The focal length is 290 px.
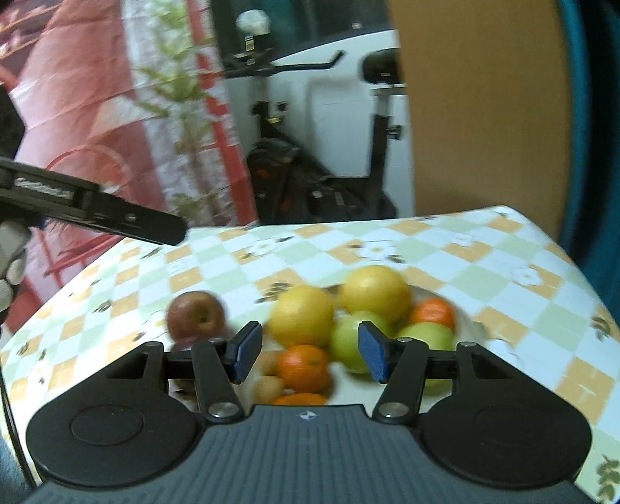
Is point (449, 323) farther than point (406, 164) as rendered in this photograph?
No

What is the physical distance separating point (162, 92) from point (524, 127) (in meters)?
1.118

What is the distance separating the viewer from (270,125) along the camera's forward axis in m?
1.143

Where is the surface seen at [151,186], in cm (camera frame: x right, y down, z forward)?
(-58.4, -25.8, 95.3)

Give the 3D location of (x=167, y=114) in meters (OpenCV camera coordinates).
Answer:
(-0.528, -0.533, 0.915)

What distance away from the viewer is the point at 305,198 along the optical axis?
1215 millimetres

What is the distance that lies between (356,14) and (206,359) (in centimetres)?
147.4

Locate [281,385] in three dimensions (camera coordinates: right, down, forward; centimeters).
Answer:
(-1.8, 9.3, 19.2)

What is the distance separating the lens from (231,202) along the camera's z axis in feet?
3.999

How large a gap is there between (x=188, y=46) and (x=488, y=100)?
1.095 metres

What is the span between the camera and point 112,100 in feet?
2.413

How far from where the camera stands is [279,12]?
1.237m

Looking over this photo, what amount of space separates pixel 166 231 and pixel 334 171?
4.274 feet

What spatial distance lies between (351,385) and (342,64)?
4.157 feet

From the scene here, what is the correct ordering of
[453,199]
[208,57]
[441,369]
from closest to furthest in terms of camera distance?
[441,369] → [453,199] → [208,57]

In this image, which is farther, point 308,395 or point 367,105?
point 367,105

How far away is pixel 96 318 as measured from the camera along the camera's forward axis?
0.347 m

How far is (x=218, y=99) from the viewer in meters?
1.039

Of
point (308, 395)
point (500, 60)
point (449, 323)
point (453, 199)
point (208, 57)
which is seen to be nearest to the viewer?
point (308, 395)

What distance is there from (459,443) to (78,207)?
170 millimetres

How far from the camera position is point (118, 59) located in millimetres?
691

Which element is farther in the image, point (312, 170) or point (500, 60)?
point (312, 170)

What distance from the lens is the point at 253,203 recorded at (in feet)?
4.644
